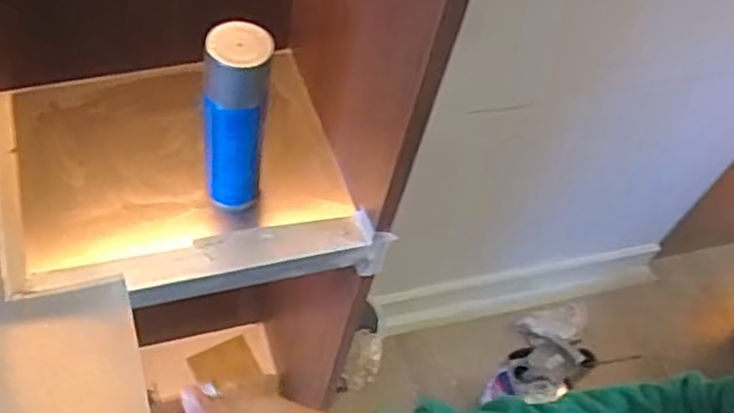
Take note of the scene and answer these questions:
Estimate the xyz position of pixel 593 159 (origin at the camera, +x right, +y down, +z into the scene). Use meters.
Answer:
(0.460, -0.092, 1.593)

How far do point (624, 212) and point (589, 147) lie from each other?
13.01 inches

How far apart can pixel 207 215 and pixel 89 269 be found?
0.493ft

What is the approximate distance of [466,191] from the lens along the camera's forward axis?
1.469 metres

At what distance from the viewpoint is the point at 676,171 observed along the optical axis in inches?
68.49

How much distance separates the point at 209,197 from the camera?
2.568 feet

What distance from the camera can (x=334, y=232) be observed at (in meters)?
0.782

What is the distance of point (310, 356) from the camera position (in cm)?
150.3

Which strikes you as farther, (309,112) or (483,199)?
(483,199)

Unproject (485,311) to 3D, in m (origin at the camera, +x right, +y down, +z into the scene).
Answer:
(0.282, 0.263, 1.782)

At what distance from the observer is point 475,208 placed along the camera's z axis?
1529mm

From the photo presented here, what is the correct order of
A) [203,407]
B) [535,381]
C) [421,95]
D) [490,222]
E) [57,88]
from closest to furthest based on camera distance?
[203,407] → [421,95] → [57,88] → [535,381] → [490,222]

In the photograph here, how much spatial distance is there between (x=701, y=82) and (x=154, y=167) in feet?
3.757

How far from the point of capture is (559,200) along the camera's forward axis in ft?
5.430

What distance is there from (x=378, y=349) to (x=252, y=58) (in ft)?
2.883

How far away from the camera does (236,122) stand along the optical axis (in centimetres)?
69.4

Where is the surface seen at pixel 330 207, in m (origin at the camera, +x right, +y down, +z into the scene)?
(-0.052, 0.003, 0.929)

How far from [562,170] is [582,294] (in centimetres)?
46.5

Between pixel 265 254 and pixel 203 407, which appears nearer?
pixel 203 407

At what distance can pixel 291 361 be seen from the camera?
150.4 centimetres

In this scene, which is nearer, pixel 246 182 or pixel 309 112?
pixel 246 182

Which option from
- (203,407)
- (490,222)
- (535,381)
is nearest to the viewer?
(203,407)

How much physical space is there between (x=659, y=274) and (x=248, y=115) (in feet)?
5.199
